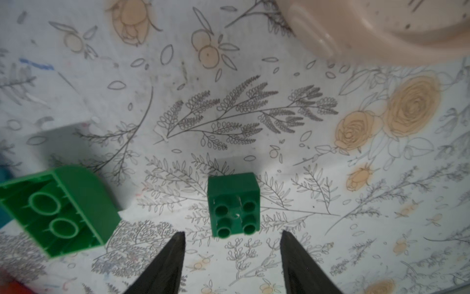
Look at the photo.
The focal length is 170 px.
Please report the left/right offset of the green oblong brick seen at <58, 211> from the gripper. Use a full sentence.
The left/right gap between the gripper fingers and the green oblong brick seen at <58, 211> measures 91 mm left.
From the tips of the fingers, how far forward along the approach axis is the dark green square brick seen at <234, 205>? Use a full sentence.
Only counting the approach direction, the dark green square brick seen at <234, 205> is forward of the fingertip plane by 10 mm.
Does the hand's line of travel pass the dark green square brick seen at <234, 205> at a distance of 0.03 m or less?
yes
